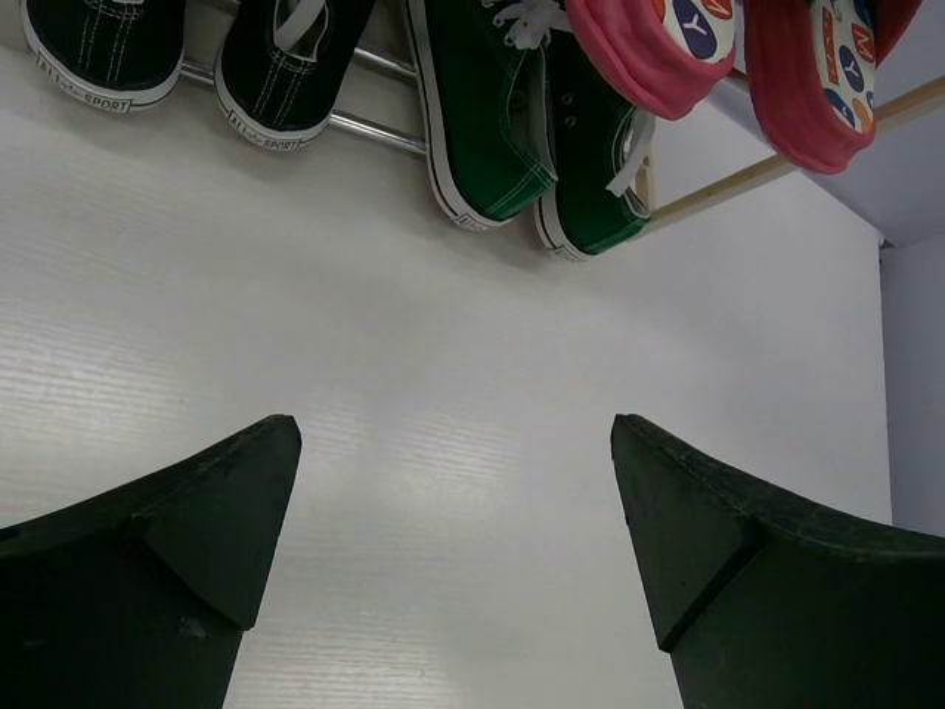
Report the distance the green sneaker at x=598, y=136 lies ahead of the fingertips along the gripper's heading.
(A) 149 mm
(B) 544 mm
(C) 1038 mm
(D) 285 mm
D
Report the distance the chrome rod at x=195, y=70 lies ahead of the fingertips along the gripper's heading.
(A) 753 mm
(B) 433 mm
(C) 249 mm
C
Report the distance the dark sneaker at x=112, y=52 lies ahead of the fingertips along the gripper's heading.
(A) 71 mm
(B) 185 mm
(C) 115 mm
B
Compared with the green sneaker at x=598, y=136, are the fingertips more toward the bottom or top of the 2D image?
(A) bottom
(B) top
A
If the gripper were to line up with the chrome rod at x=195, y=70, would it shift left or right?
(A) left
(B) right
A
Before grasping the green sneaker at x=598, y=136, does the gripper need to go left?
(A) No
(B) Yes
A
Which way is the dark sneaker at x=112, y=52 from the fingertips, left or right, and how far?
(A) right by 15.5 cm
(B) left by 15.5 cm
B
